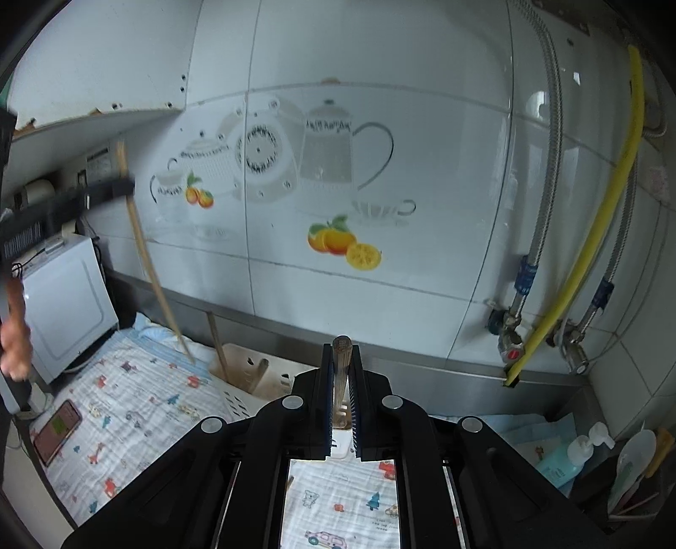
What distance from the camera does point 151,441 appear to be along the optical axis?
0.954ft

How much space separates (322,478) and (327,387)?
0.32 meters

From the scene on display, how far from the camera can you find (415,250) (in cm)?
31.2

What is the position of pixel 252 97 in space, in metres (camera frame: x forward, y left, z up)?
(0.264, 0.112, 0.251)

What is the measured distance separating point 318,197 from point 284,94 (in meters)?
0.15

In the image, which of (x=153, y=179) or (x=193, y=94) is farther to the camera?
(x=153, y=179)

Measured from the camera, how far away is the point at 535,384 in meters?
0.32

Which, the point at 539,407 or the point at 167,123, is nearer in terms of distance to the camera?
the point at 167,123

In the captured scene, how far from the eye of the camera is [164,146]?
32.6cm

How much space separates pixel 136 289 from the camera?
19.70 inches

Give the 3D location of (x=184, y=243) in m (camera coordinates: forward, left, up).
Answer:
(0.411, 0.278, 0.079)

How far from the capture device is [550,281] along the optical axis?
26.9cm

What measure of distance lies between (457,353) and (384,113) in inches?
13.75

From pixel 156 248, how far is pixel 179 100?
0.30m

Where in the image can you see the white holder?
(254, 380)

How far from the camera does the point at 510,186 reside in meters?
0.24

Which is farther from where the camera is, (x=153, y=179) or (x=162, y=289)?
(x=162, y=289)

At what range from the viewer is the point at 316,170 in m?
0.30
